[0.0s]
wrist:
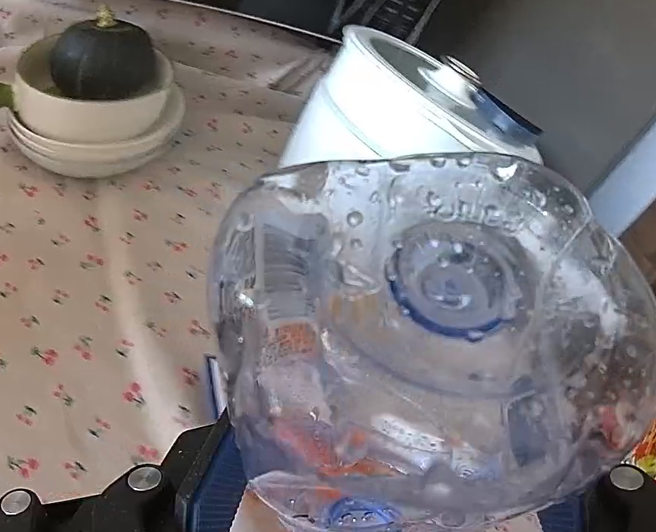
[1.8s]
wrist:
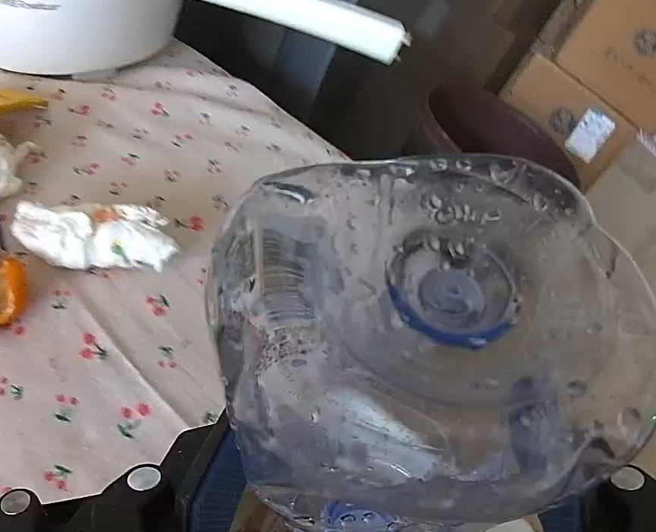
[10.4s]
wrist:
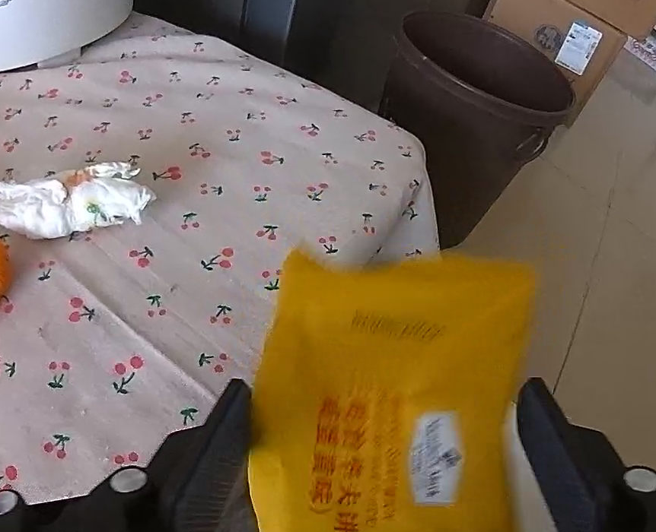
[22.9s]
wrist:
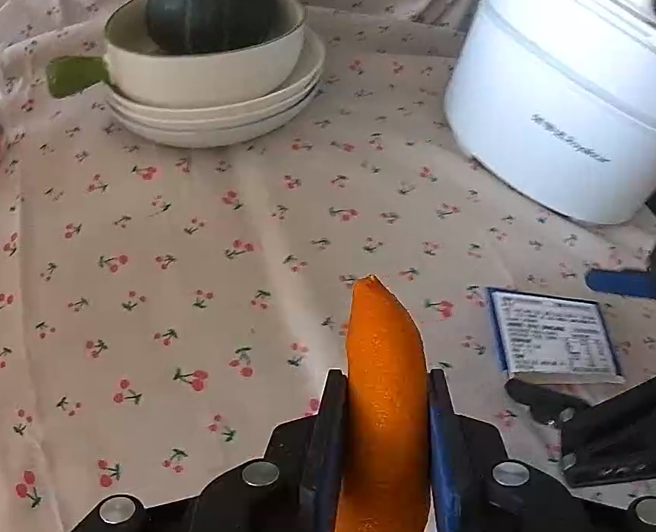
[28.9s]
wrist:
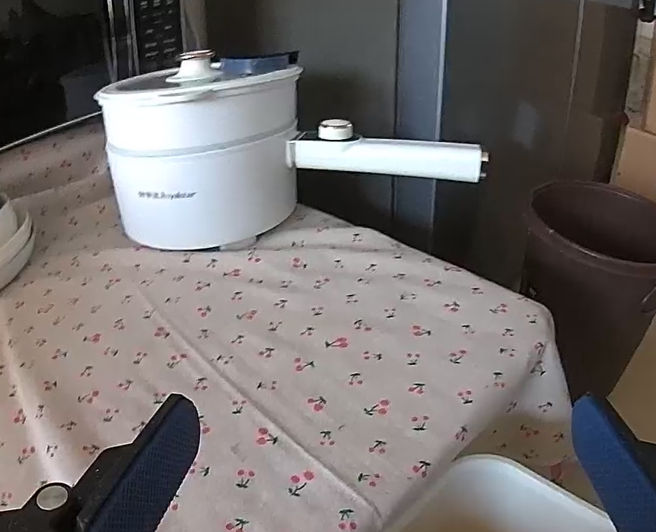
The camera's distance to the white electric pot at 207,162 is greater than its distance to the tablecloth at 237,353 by 0.076 m.
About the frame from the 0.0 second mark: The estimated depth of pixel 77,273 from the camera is 0.310 m.
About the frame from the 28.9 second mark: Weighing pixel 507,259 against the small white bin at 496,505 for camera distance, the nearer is the small white bin at 496,505.
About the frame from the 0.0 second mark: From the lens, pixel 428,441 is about 0.072 m away.
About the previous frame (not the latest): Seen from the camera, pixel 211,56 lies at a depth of 0.263 m.
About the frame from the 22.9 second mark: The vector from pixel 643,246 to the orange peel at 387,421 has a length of 0.376 m.
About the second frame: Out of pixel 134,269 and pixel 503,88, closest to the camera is pixel 134,269.
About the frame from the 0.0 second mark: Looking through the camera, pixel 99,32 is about 0.332 m away.
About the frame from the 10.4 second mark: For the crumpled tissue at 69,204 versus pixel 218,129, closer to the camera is the crumpled tissue at 69,204.
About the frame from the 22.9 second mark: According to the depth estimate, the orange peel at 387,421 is 0.104 m from the camera.
